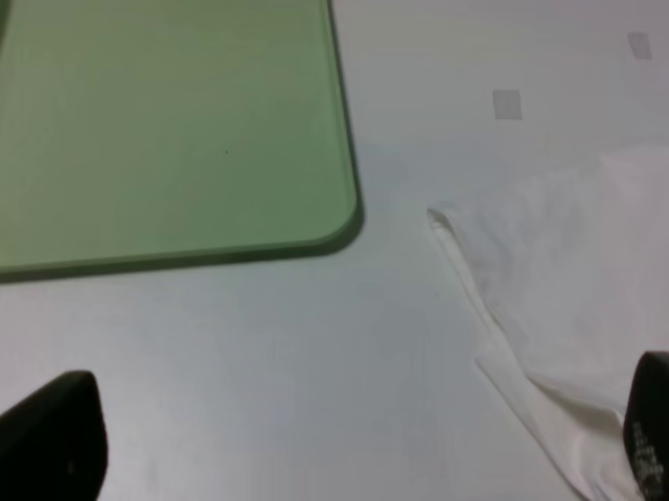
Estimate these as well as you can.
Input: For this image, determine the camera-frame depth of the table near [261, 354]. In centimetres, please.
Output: about 39.0 centimetres
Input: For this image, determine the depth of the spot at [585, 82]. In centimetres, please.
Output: about 49.1 centimetres
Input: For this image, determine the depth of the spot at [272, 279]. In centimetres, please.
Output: about 42.2 centimetres
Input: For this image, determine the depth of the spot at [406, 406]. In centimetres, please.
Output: about 36.9 centimetres
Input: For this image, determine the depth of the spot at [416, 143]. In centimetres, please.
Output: about 47.3 centimetres
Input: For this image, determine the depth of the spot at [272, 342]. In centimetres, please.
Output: about 39.5 centimetres
